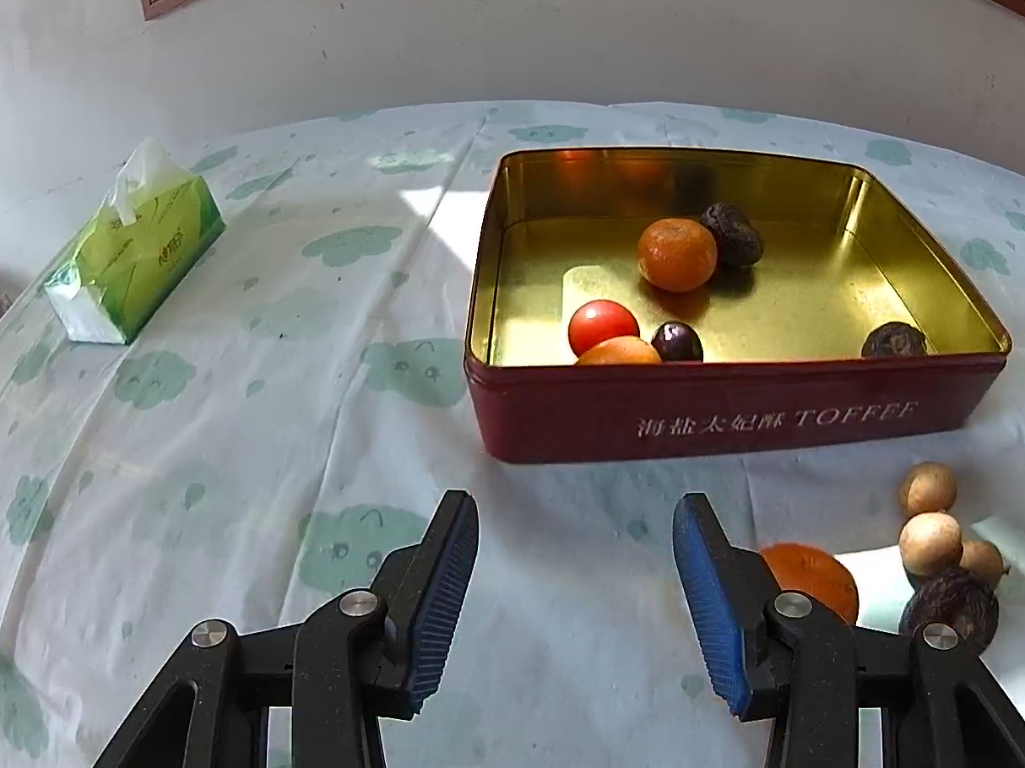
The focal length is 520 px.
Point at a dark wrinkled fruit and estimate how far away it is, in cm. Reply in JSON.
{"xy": [731, 235], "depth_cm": 26.4}
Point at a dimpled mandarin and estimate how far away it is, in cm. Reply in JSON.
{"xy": [675, 256], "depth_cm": 25.0}
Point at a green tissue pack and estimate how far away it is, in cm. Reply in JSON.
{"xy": [136, 252], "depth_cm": 24.7}
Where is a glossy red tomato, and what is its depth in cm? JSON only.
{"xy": [603, 325], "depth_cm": 21.3}
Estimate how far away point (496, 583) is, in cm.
16.3
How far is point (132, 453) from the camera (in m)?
0.19
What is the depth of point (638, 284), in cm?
27.3
